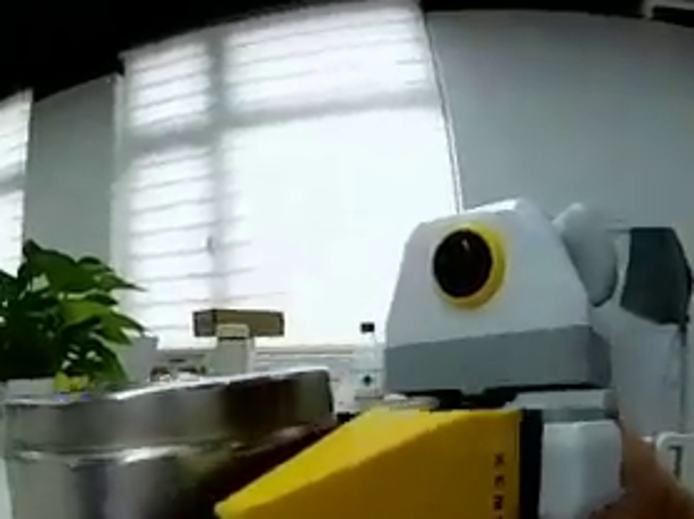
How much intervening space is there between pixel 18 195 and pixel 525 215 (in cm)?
325.3

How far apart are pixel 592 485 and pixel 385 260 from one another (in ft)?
7.347

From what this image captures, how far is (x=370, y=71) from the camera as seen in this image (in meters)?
2.474

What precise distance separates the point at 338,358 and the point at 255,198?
83.8cm

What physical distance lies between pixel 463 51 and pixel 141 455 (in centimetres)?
261.1

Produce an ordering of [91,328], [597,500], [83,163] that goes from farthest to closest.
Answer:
1. [83,163]
2. [91,328]
3. [597,500]

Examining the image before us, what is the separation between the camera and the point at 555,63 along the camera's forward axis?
2.293 m

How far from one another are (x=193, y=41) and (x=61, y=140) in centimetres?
95.3

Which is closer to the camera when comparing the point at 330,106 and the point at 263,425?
the point at 263,425

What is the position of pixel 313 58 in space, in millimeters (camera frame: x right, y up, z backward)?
(-117, 1021, -2535)

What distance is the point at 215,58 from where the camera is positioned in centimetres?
262.0

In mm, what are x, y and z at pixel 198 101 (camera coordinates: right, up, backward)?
(-721, 851, -2592)

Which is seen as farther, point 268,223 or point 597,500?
point 268,223

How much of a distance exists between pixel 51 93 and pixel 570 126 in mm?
2836

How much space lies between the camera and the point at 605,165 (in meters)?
2.179

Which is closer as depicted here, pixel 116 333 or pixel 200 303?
pixel 116 333

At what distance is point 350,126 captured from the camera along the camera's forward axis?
2443 millimetres

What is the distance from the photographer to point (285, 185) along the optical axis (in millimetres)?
2445

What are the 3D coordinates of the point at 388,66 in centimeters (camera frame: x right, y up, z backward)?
(24.3, 94.9, -246.6)

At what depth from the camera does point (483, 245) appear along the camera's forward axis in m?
0.164

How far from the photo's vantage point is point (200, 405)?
63 millimetres

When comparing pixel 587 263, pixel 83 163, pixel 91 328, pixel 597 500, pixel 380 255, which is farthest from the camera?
pixel 83 163

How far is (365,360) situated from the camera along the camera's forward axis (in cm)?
105.4
